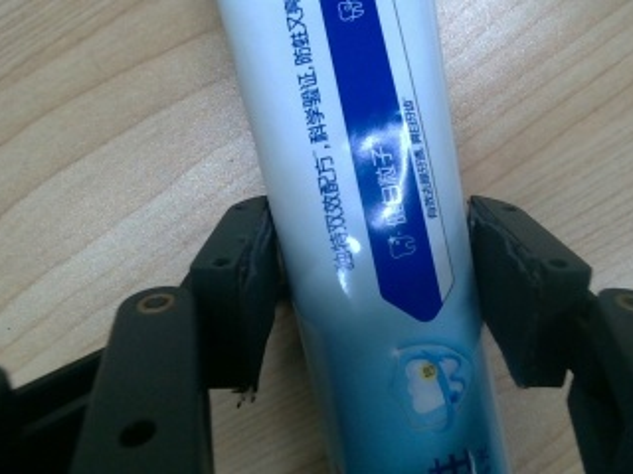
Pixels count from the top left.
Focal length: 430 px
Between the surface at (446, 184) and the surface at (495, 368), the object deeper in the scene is the surface at (495, 368).
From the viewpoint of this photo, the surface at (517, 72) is 10.6 cm away.
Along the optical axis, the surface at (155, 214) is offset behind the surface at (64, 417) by 4.5 cm.
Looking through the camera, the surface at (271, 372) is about 11.3 cm away.
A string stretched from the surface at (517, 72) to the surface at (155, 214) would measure 10.0 cm.
